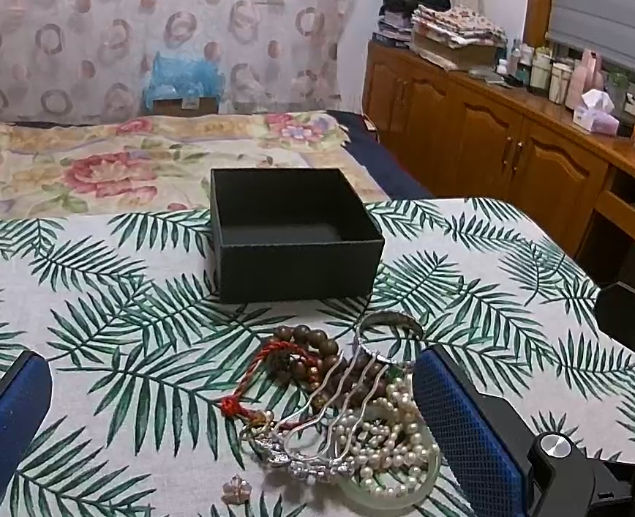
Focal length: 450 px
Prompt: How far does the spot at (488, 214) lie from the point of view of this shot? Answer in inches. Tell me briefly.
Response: The z-distance from the camera to the spot at (488, 214) is 21.1 in.

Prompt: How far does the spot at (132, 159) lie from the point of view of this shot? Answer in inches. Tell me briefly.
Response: The z-distance from the camera to the spot at (132, 159) is 46.3 in.

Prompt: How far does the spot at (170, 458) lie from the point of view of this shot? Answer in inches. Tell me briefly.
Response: The z-distance from the camera to the spot at (170, 458) is 9.2 in.

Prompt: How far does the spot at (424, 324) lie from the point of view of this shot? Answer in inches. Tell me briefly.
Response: The z-distance from the camera to the spot at (424, 324) is 14.2 in.

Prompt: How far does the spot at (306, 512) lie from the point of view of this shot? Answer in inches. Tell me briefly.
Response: The z-distance from the camera to the spot at (306, 512) is 8.8 in.

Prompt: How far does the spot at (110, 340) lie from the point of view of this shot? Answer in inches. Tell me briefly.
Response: The z-distance from the camera to the spot at (110, 340) is 11.6 in.

